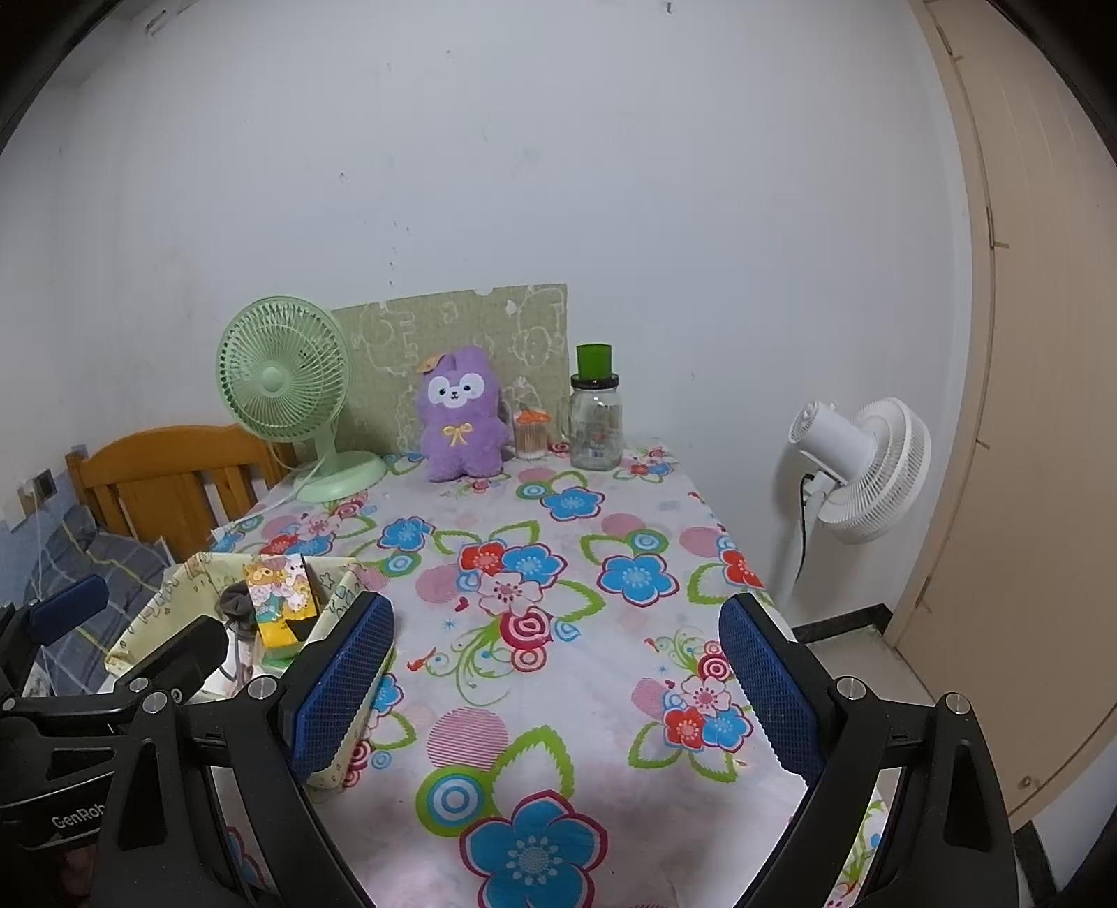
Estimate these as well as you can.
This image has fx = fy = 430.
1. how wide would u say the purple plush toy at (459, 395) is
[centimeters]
About 12.6 centimeters, judging by the image.
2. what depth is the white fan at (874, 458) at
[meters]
Around 0.611 meters.
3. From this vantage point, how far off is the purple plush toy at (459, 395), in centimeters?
About 65.7 centimeters.
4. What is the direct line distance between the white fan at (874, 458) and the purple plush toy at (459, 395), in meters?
It's about 0.725 meters.
